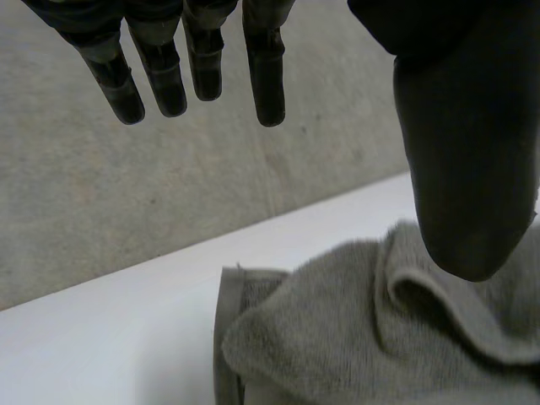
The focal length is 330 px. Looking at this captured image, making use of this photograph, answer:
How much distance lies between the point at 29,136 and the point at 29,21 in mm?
161

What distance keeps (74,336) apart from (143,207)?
0.758ft

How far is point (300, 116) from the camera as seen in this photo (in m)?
0.643

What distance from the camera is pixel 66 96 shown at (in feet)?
1.649

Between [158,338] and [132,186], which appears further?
[132,186]

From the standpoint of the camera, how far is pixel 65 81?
498 mm

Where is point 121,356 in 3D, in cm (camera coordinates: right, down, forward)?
(-16.1, 16.2, 35.3)

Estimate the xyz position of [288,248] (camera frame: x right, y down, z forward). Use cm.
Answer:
(2.9, 6.8, 52.2)

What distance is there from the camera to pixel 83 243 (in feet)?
1.818

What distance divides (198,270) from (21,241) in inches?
11.31

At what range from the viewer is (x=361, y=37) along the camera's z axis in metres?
0.654

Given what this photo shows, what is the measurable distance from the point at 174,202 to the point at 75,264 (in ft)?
0.634

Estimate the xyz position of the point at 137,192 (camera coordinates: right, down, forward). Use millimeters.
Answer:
(-228, -21, 568)

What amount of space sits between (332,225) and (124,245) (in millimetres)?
364

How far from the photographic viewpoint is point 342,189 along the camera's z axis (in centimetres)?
70.8

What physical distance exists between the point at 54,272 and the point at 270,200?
0.395 metres

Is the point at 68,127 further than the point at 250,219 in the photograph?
No

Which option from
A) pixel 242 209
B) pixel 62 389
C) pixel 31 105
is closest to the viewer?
pixel 62 389

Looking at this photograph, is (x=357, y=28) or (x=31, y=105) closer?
(x=31, y=105)

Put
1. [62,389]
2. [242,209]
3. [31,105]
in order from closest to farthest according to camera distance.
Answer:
[62,389], [31,105], [242,209]

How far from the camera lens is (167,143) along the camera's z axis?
56.8 centimetres

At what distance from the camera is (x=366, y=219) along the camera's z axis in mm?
564

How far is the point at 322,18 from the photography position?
619mm
